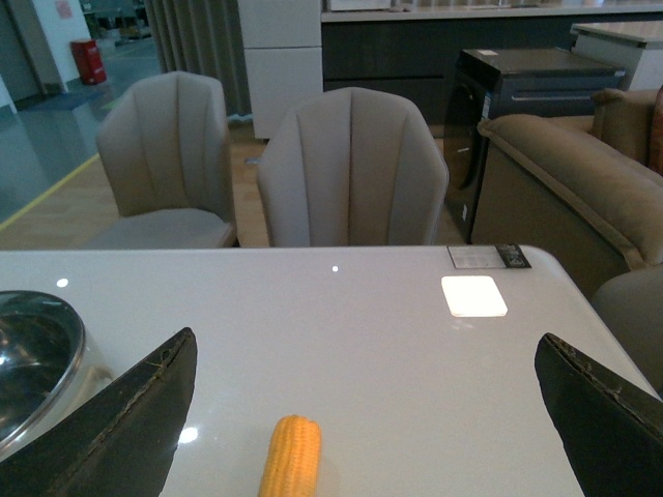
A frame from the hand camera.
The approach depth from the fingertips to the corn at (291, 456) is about 16cm.
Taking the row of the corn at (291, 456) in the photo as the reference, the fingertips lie above it.
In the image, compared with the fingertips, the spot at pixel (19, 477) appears lower.
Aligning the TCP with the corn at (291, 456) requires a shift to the left.
